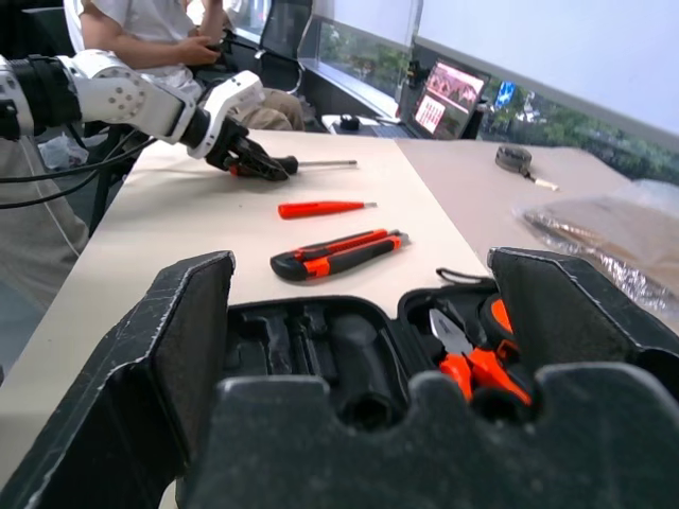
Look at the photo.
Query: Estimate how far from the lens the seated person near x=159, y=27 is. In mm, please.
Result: 1164
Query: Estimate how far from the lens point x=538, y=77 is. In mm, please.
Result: 1002
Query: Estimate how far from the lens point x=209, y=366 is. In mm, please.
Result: 77
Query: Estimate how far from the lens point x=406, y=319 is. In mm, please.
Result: 312
